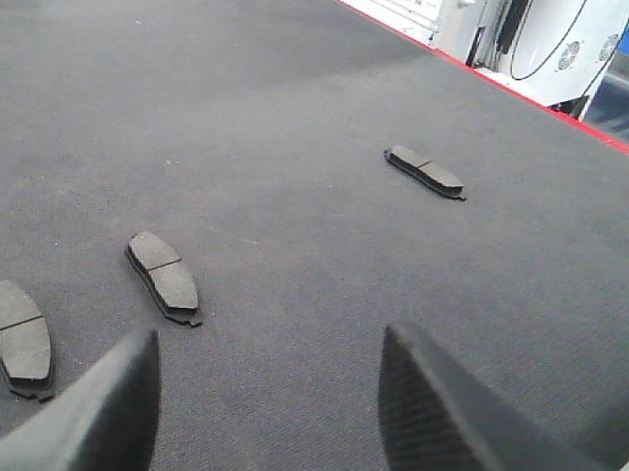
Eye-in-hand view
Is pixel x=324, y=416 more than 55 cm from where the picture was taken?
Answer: No.
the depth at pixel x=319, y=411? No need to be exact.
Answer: About 43 cm.
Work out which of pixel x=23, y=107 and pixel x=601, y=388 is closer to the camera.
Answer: Pixel x=601, y=388.
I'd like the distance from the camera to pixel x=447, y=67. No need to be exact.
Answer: About 103 cm.
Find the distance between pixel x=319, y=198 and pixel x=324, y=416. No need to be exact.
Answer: About 27 cm.
